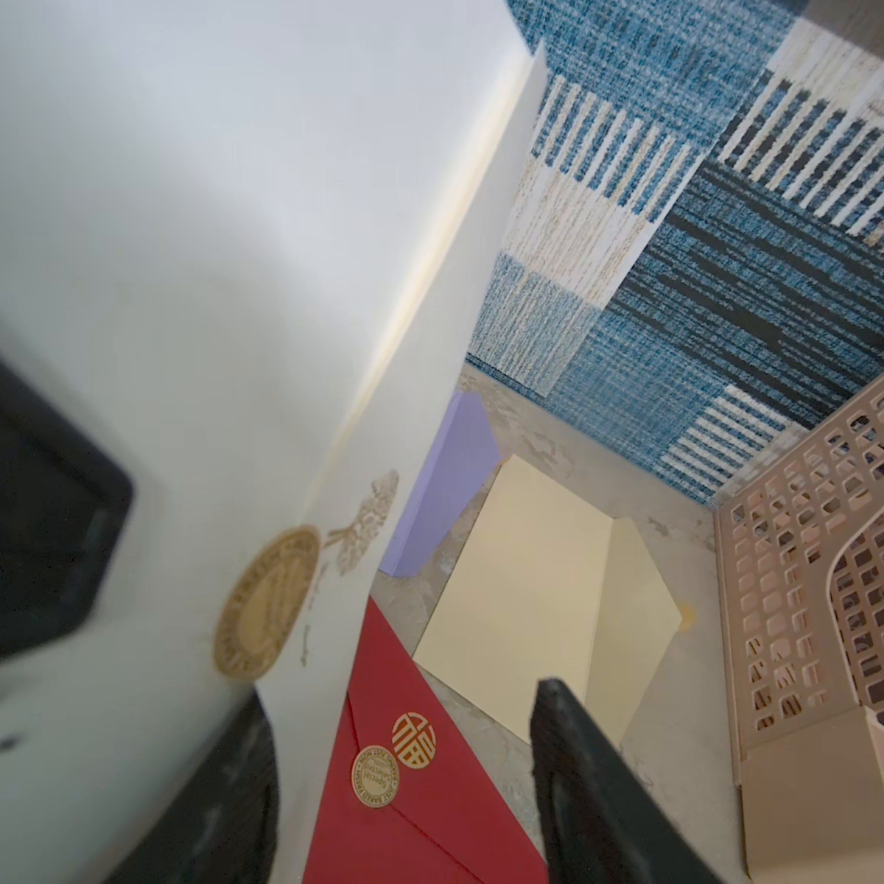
Question: Gripper needs to face the red envelope located at (446,833). What's the shift across and up/down? Reply in plain English.
Answer: Shift it 1.7 centimeters right and 18.7 centimeters down.

Question: tool tip to the cream envelope located at (554,602), distance please
Reply in plain English.
Answer: Something like 30.4 centimeters.

Question: How distant is the round gold seal located at (372,768) from the gripper fingertips? Reply in plain English.
Answer: Looks like 19.3 centimeters.

Question: Along the direction of approach, how far does the red envelope located at (446,833) lie ahead of the tips? Reply in plain English.
Answer: Around 7.7 centimeters to go.

